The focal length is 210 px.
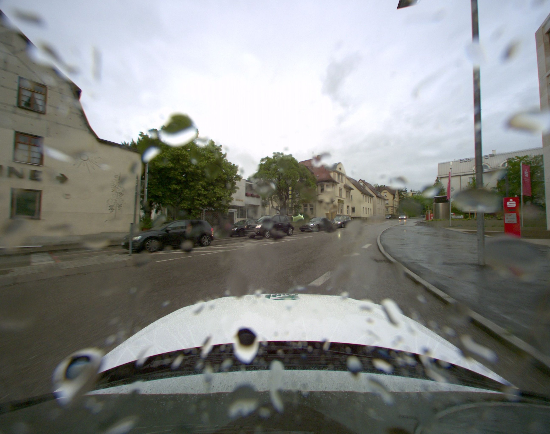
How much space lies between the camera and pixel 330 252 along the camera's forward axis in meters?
8.30

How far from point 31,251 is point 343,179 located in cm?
4345

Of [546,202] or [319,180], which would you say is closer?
[546,202]

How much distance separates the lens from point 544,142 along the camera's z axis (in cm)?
1511

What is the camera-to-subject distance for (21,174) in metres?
11.1

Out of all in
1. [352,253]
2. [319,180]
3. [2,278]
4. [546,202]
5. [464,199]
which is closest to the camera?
[2,278]

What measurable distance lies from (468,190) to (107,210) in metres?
34.6

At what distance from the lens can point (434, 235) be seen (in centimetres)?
1222

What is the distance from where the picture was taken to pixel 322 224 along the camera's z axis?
21.0 metres

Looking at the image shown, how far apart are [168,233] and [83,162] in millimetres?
9136

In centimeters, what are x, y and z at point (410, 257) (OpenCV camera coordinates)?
(418, 132, 654)

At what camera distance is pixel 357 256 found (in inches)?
295

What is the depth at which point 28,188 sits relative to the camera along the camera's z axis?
11.4 m

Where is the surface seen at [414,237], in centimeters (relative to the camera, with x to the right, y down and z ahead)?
(752, 120, 1144)

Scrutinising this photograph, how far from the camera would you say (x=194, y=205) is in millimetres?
18830

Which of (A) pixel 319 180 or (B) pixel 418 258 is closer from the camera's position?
(B) pixel 418 258

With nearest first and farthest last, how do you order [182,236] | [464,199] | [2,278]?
[2,278], [182,236], [464,199]

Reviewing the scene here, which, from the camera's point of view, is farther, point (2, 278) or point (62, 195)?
point (62, 195)

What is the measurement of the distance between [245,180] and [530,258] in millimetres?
28393

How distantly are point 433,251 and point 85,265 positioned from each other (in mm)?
10949

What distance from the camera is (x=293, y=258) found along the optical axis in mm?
7283

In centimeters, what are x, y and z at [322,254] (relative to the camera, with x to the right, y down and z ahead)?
(165, 146, 778)

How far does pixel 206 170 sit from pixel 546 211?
88.7ft
